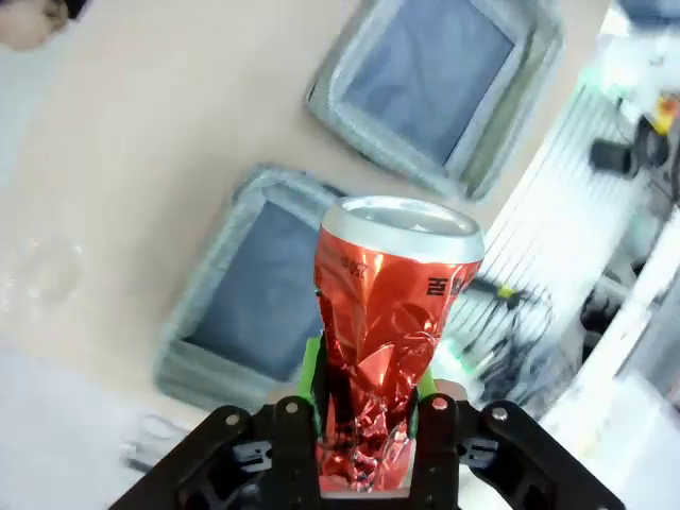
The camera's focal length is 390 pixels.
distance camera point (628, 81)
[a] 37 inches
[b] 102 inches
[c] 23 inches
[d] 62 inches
c
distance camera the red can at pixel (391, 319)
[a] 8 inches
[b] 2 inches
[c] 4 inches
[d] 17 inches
c
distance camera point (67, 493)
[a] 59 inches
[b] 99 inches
a
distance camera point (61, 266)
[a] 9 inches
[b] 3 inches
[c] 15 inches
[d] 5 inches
c
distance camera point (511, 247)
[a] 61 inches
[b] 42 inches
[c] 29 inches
c
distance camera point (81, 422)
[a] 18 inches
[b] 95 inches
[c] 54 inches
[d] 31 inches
c
